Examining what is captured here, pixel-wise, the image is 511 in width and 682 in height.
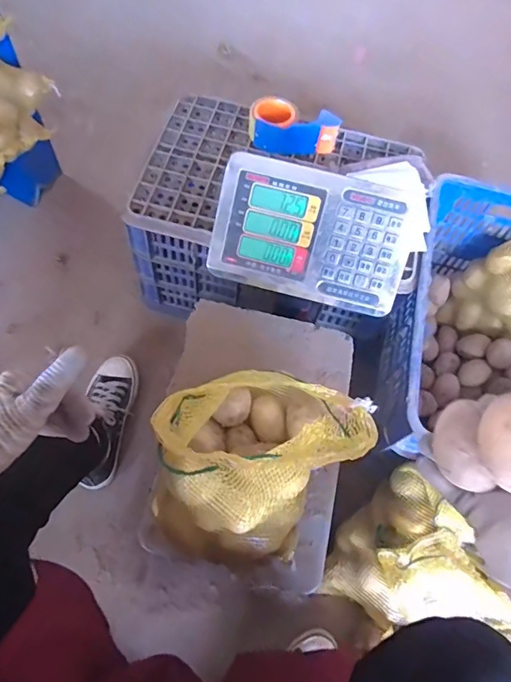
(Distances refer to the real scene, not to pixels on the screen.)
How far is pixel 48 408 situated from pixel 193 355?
326 millimetres

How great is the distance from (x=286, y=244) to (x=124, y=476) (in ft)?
1.775

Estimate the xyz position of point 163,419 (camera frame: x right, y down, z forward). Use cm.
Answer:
(-8.5, 7.3, 40.7)

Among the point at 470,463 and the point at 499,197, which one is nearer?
the point at 470,463

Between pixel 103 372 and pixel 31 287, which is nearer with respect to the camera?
pixel 103 372

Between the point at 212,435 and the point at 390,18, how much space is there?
6.042ft

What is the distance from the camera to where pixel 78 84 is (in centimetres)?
141.9

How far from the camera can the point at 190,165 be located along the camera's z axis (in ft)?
2.581

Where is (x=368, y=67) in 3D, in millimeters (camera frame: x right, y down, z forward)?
(377, -912, 1460)

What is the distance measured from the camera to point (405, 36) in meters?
1.614

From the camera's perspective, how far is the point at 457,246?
37.83 inches

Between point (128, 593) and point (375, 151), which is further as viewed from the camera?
point (375, 151)

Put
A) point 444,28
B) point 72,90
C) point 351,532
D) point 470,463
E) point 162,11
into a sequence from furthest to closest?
point 444,28 → point 162,11 → point 72,90 → point 351,532 → point 470,463

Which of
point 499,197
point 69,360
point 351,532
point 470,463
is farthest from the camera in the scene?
point 499,197

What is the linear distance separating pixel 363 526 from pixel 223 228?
531 mm

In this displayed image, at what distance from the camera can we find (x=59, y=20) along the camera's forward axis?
150.8cm

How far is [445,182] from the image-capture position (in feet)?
2.773

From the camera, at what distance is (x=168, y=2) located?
5.187 feet

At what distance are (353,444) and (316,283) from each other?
232 mm

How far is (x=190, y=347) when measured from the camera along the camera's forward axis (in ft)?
2.135

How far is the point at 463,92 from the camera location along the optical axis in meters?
1.461

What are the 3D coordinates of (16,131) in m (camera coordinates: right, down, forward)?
(-0.486, -0.426, 0.889)

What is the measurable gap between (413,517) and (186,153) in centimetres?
72.1
